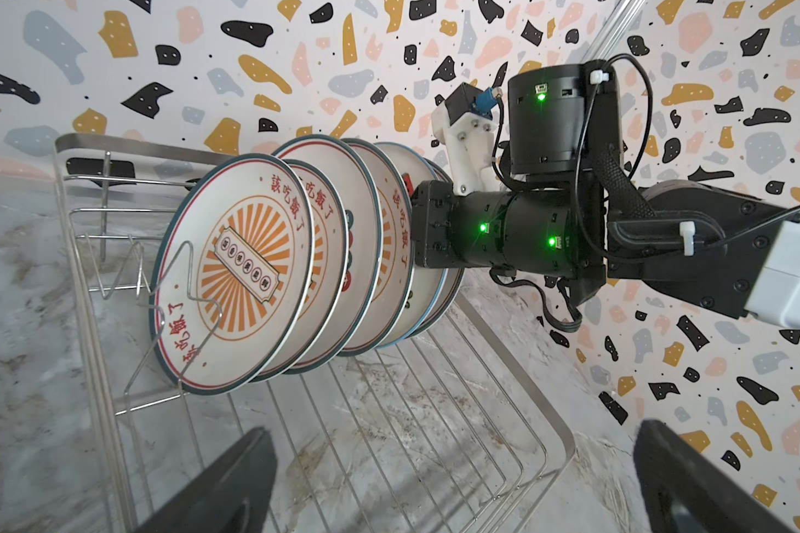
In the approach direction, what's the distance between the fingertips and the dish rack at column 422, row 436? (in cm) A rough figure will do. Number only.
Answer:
19
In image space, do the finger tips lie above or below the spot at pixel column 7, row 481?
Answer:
above
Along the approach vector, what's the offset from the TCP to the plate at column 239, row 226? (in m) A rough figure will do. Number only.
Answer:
0.22
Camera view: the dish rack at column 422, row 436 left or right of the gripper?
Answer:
left
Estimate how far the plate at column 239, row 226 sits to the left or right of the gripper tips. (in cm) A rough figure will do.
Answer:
18 left
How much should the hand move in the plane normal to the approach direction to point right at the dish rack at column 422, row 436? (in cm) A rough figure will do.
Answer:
3 left, 27 down
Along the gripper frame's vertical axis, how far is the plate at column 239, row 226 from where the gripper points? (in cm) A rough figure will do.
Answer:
5 down
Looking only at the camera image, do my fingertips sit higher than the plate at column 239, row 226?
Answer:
no
